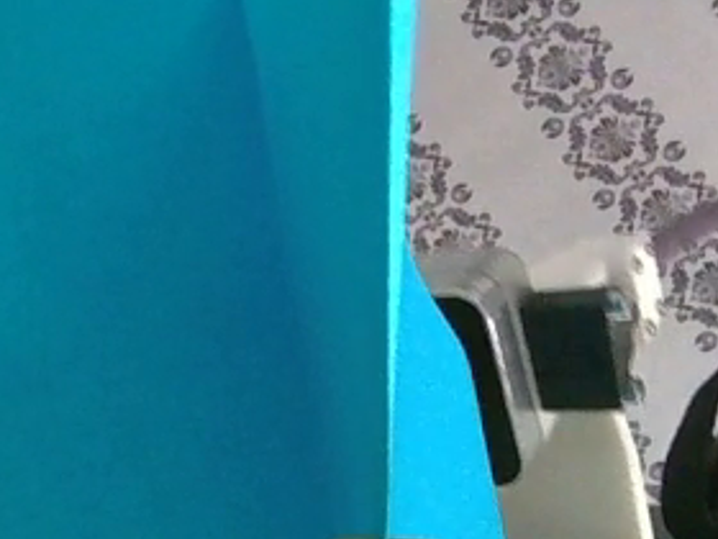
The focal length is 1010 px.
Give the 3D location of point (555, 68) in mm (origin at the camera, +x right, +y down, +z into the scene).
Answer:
(132, -136, 673)

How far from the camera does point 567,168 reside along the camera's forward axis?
0.68m

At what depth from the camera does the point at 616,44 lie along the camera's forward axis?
66.1cm

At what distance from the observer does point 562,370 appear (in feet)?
0.63

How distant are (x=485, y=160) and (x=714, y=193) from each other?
153 millimetres

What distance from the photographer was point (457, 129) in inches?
27.43

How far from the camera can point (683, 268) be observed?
0.67 meters

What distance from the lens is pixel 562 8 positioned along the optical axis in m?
0.67

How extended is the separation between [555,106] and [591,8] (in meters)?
0.07

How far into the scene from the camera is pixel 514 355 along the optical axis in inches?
7.34

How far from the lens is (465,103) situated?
0.69 metres

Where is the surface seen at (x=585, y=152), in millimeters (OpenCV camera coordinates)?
(154, -79, 678)

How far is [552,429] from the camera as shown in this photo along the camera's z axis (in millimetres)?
209

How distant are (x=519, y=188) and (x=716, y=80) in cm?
14.7

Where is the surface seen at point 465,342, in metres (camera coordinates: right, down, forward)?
(0.019, 0.013, 0.182)
